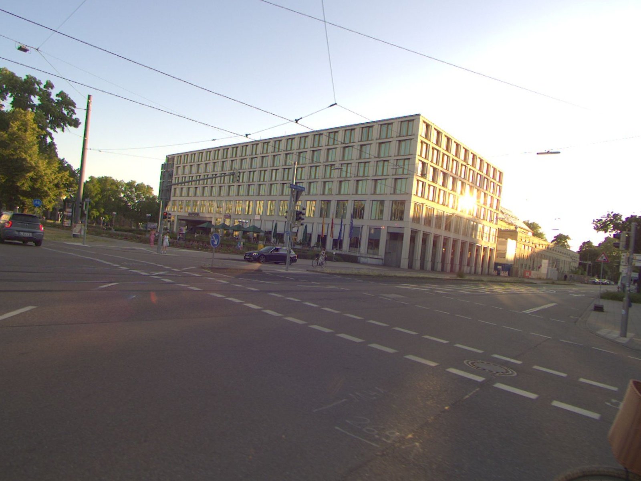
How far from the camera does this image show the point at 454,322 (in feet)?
36.0

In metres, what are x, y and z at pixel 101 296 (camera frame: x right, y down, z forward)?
(-4.46, 1.09, 8.00)

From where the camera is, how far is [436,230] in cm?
6703

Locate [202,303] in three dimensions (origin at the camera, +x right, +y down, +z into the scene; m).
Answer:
(-2.56, 1.32, 8.52)

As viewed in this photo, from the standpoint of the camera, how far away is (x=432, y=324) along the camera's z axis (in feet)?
33.0

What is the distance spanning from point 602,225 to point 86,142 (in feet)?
167

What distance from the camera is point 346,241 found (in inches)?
2682

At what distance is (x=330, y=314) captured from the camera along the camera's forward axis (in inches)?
365

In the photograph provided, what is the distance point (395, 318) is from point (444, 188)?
204 ft

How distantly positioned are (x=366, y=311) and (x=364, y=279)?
12611 mm

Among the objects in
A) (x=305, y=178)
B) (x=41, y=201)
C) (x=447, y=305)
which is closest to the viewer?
(x=447, y=305)

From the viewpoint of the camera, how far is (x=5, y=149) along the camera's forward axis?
36.4 metres

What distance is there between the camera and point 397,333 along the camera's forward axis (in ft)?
26.8

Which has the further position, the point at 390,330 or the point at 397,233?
the point at 397,233

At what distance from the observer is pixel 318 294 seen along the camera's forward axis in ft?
41.7

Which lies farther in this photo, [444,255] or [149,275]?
[444,255]

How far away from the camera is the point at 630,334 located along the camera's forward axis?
520 inches

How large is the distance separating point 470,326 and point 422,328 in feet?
7.56

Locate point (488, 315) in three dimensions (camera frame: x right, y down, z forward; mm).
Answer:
(5829, 2488, 13695)

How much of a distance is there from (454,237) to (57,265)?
68436mm

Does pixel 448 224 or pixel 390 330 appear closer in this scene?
pixel 390 330

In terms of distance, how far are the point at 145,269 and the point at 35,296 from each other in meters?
7.27

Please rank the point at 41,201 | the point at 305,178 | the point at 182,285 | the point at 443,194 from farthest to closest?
1. the point at 305,178
2. the point at 443,194
3. the point at 41,201
4. the point at 182,285
